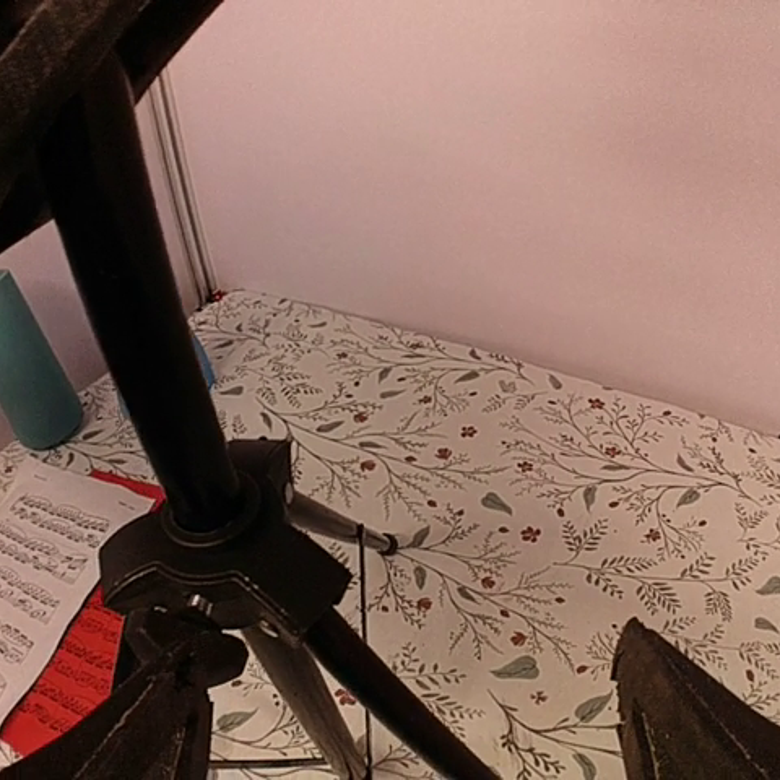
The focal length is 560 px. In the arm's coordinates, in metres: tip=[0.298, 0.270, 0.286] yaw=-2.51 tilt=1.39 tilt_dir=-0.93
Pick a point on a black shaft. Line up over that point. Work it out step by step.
Black shaft: at (335, 645)
Where the gripper would land: (433, 766)
Error right in the picture ≈ -0.022 m
Error up in the picture ≈ 0.021 m
Picture right, in the arm's axes = (cos(yaw), sin(yaw)) = (cos(-2.51), sin(-2.51)) = (-0.807, -0.590)
Picture up, in the arm's axes = (-sin(yaw), cos(yaw)) = (0.590, -0.807)
Move = error right × picture right + error up × picture up = -0.022 × (-0.807, -0.590) + 0.021 × (0.590, -0.807) = (0.030, -0.004) m
Goal = tip + move = (0.298, 0.270) + (0.030, -0.004) = (0.328, 0.266) m
Length of the move = √(0.030² + (-0.004)²) = 0.030 m
Lined up before moving (within 0.02 m)? 0.030 ≥ 0.02, so no
